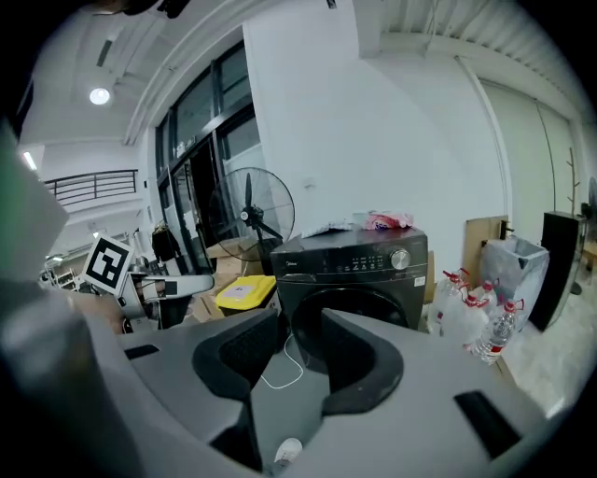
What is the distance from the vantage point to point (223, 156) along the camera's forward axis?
1753mm

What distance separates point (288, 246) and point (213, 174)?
2.00 metres

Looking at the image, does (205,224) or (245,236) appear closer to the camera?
(245,236)

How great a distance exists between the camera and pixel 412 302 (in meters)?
0.39

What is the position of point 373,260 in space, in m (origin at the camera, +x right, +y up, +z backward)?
(0.233, -0.063, -0.409)

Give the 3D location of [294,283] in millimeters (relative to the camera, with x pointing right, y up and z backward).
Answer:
(-20, -172, -555)

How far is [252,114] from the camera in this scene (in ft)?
4.79

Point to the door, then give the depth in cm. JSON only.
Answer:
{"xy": [359, 301], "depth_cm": 44.8}

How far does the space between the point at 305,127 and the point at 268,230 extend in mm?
948

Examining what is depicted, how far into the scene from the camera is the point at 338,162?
3.360 feet

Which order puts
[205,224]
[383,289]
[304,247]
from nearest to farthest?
[383,289], [304,247], [205,224]

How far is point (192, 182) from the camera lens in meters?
2.03

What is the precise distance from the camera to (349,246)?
429 millimetres

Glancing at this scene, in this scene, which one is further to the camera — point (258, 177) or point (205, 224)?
point (205, 224)

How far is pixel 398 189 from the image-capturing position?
91.3 centimetres

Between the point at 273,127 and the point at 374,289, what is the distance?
1498 mm

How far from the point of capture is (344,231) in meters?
0.64
